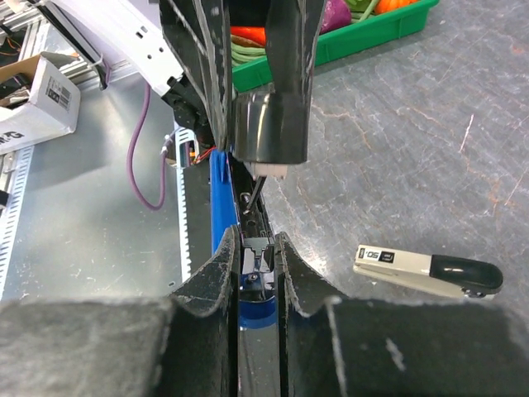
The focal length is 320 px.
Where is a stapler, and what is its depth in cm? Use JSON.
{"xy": [438, 275], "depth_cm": 33.6}
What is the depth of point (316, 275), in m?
0.094
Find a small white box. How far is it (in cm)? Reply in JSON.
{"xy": [46, 117], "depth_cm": 63.0}
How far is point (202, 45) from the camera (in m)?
0.139
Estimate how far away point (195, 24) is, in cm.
14.1
